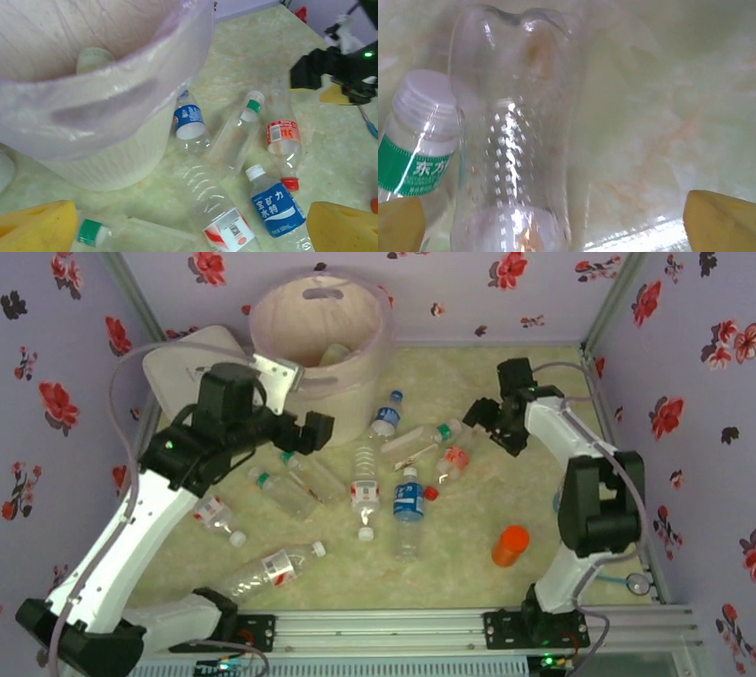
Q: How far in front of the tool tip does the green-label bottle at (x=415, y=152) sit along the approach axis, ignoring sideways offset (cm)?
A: 5.5
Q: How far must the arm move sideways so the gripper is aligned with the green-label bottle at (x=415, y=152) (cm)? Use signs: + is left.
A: 6.9
